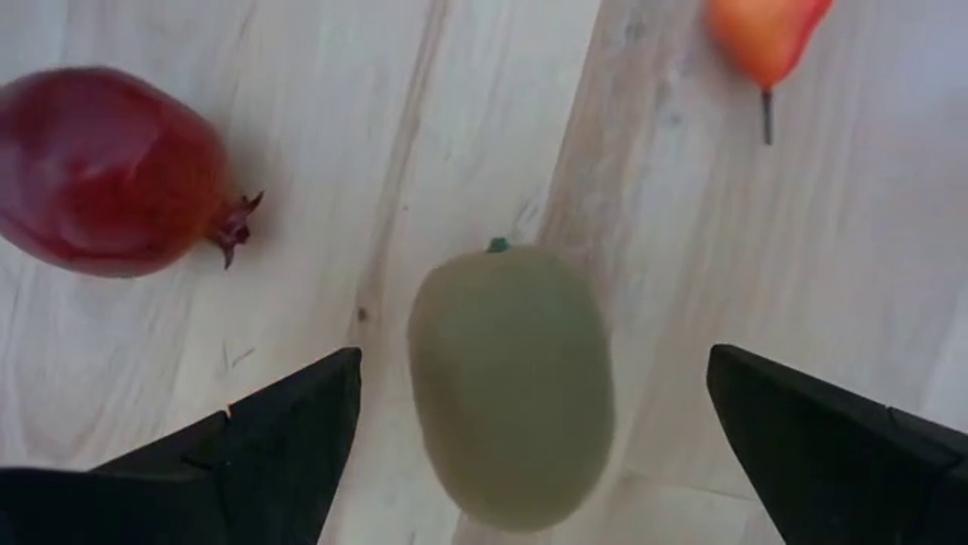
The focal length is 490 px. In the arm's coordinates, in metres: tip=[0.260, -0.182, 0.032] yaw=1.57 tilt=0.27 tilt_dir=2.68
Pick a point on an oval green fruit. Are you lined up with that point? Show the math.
Oval green fruit: pixel (513, 383)
Going straight down, the gripper lands at: (532, 362)
Offset right in the image: about -0.005 m
Offset up in the image: about -0.002 m
Image right, in the arm's axes = (cos(yaw), sin(yaw)) = (cos(1.57), sin(1.57)) = (0.001, 1.000)
Image up, in the arm's axes = (-sin(yaw), cos(yaw)) = (-1.000, 0.001)
Move = offset right * image right + offset up * image up = -0.005 * (0.001, 1.000) + (-0.002) * (-1.000, 0.001) = (0.002, -0.005) m
New position = tip + move = (0.260, -0.182) + (0.002, -0.005) = (0.262, -0.187) m
Length of the move = sqrt(0.002^2 + (-0.005)^2) = 0.005 m
Lined up (within 0.02 m)? 0.005 < 0.02, so yes
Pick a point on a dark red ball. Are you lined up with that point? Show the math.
Dark red ball: pixel (106, 170)
Going straight down, the gripper lands at: (532, 362)
Offset right in the image: about -0.087 m
Offset up in the image: about 0.043 m
Image right, in the arm's axes = (cos(yaw), sin(yaw)) = (cos(1.57), sin(1.57)) = (0.001, 1.000)
Image up, in the arm's axes = (-sin(yaw), cos(yaw)) = (-1.000, 0.001)
Move = offset right * image right + offset up * image up = -0.087 * (0.001, 1.000) + 0.043 * (-1.000, 0.001) = (-0.043, -0.087) m
New position = tip + move = (0.260, -0.182) + (-0.043, -0.087) = (0.217, -0.269) m
Length of the move = sqrt((-0.043)^2 + (-0.087)^2) = 0.097 m
Lined up (within 0.02 m)? 0.097 >= 0.02, so no
